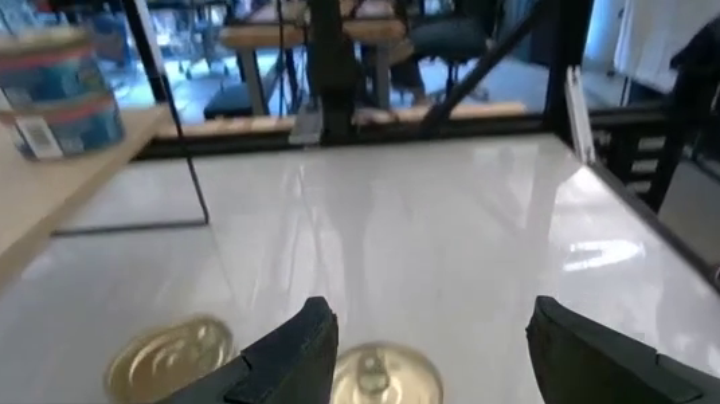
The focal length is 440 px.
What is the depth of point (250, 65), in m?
1.915
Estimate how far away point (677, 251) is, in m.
0.458
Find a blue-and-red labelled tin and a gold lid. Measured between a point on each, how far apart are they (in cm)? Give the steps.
Blue-and-red labelled tin: at (66, 132), depth ≈ 33.5 cm
Gold lid: at (176, 353), depth ≈ 31.3 cm
Gap in the image plane ≈ 19.3 cm
Depth gap = 33.5 − 31.3 = 2.2 cm
Distance = √(gap in the image plane² + depth gap²) = √(19.3² + 2.2²) = 19.4 cm
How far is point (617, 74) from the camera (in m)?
3.164
